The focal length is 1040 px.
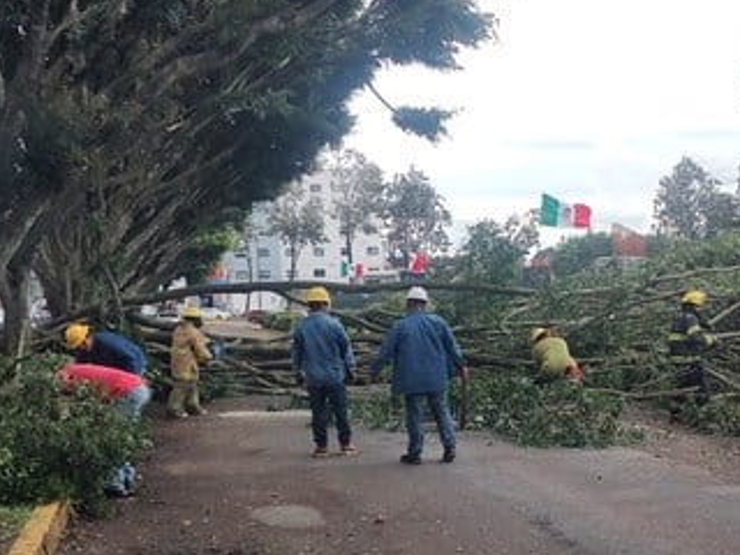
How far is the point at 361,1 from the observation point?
15.4m

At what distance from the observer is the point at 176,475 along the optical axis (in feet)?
30.2

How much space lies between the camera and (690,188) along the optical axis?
2532 inches

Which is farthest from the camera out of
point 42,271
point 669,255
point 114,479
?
point 42,271

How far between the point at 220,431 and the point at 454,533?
6090 millimetres

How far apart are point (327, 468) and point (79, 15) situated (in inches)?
238

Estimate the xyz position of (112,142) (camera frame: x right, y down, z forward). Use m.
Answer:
(-2.80, -1.46, 11.95)

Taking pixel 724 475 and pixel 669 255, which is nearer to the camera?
pixel 724 475

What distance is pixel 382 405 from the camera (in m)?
12.7

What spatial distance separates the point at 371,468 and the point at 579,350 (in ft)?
17.9

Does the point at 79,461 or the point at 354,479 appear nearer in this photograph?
the point at 79,461

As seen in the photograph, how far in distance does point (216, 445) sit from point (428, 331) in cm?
293

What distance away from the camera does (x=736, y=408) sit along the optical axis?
37.8ft

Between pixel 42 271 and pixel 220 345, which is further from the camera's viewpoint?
pixel 42 271

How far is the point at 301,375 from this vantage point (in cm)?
1008

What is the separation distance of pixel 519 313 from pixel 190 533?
8364 mm

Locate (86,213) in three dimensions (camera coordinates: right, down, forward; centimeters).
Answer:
(-510, -111, 1971)

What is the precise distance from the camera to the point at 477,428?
11959 mm

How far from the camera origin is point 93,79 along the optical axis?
13.0 m

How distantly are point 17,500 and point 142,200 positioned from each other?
1412 cm

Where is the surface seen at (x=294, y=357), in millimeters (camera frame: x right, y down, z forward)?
(-717, 779, 10129)

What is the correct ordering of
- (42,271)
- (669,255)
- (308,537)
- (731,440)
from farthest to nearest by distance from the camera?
(42,271) > (669,255) > (731,440) > (308,537)

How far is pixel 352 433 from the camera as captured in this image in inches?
458
